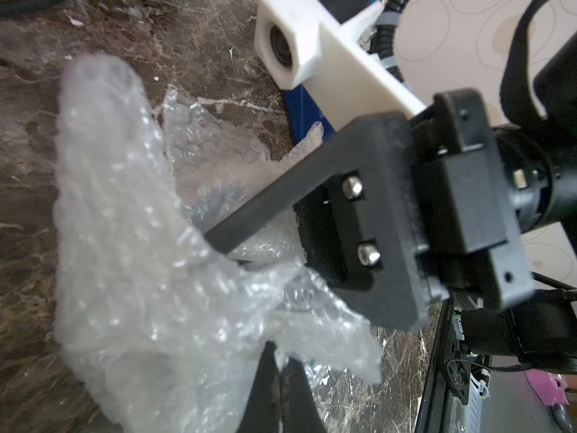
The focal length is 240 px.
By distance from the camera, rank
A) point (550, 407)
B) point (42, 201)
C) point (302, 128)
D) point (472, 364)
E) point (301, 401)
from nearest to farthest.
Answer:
point (301, 401)
point (42, 201)
point (302, 128)
point (472, 364)
point (550, 407)

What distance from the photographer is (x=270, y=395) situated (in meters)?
0.068

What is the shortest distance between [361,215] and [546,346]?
1.305 ft

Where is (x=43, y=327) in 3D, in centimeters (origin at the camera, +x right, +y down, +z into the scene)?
(-12.1, 5.1, 11.4)

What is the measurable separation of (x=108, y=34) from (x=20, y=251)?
160 millimetres

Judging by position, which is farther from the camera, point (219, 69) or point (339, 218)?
point (219, 69)

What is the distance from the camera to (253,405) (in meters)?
0.064

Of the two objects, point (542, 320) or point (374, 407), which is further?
point (542, 320)

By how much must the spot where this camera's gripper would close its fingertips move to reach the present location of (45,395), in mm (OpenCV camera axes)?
(-110, 28, 13)

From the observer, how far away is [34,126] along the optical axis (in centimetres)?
13.5

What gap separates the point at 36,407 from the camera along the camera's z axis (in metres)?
0.105

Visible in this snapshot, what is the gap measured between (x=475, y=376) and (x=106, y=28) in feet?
2.035

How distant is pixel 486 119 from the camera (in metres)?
0.078

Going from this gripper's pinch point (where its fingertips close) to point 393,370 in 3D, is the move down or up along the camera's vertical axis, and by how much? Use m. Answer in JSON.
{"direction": "down", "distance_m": 0.114}

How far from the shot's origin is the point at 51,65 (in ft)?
0.489

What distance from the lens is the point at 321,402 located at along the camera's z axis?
206 mm

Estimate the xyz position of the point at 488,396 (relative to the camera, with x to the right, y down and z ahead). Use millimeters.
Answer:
(331, 279, 414)

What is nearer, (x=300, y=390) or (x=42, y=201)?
(x=300, y=390)

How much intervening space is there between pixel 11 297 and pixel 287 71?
6.74 inches

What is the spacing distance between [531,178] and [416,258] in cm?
7.5

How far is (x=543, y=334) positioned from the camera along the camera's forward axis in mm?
315

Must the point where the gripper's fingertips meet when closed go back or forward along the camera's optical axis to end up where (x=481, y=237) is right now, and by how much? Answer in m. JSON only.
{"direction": "back", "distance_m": 0.021}

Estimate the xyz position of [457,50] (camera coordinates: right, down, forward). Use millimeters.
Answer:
(347, -322, 514)

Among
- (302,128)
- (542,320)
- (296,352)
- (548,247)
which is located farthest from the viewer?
(548,247)

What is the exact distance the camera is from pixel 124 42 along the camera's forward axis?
7.30 inches

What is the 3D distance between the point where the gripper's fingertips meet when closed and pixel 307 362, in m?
0.138

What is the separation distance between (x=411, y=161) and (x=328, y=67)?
6.3cm
